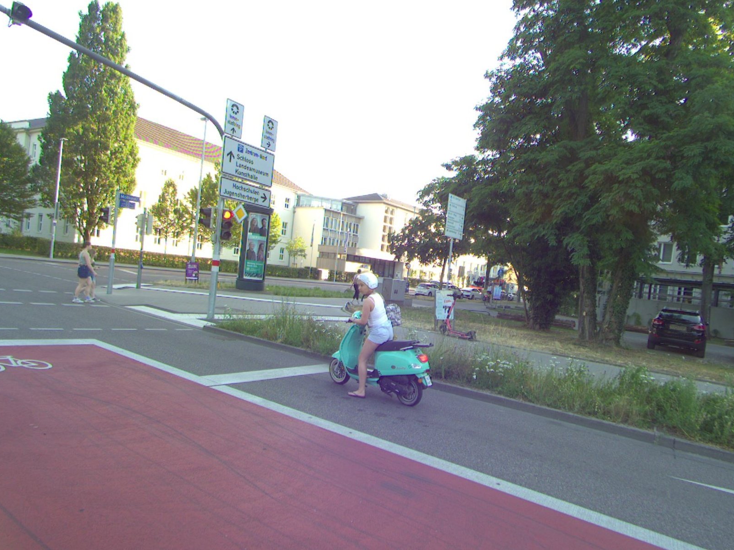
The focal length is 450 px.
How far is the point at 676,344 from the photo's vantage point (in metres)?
16.1

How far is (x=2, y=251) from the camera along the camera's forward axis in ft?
115

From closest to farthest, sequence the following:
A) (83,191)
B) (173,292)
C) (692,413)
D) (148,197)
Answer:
(692,413) → (173,292) → (83,191) → (148,197)

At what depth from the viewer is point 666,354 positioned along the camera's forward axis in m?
15.6

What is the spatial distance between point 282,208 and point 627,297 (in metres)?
65.2

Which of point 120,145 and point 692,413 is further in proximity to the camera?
point 120,145

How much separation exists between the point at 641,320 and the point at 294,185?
198 ft

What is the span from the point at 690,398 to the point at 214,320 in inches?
378

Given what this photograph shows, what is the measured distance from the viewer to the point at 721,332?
93.6 ft

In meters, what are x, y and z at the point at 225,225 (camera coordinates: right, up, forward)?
(-14.81, 4.99, 47.97)

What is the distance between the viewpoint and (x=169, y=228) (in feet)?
156

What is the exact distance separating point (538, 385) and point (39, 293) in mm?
14688

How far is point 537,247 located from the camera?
1962 cm

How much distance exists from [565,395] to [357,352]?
3.15 meters

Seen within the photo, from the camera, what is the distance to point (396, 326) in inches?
259

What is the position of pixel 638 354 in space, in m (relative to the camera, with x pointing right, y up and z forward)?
(8.62, -2.43, 14.06)

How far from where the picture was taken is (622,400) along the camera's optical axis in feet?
21.1

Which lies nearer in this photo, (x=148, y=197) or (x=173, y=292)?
(x=173, y=292)

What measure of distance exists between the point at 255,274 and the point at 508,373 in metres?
19.0

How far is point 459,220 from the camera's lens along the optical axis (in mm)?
14292

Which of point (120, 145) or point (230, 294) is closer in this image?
point (230, 294)

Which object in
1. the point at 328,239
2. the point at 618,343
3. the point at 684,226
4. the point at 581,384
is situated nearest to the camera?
the point at 581,384

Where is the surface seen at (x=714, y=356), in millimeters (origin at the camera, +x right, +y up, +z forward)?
(13574, -3076, 17213)
